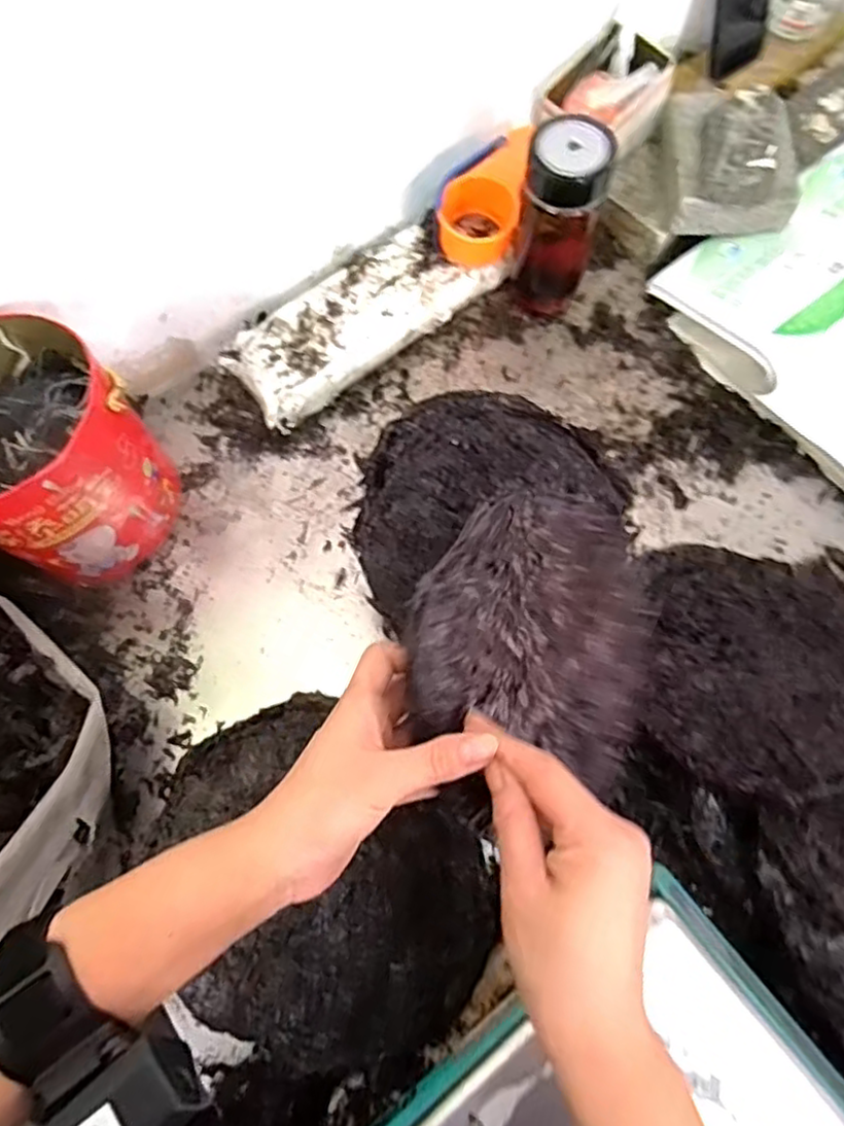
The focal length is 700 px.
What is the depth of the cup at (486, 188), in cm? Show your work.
Endpoints: (513, 129), (491, 266)
Physical size ≈ 14.0 cm
Size in pixels = √((513 - 491)² + (266 - 129)²) = 139 px
Depth = focal length × physical size / size in pixels = 700 × 14.0 / 139 = 70.5 cm
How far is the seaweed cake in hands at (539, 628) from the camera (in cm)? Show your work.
Endpoints: (598, 502), (599, 799)
Physical size ≈ 17.3 cm
Size in pixels = √((599 - 598)² + (799 - 502)²) = 297 px
Depth = focal length × physical size / size in pixels = 700 × 17.3 / 297 = 40.8 cm
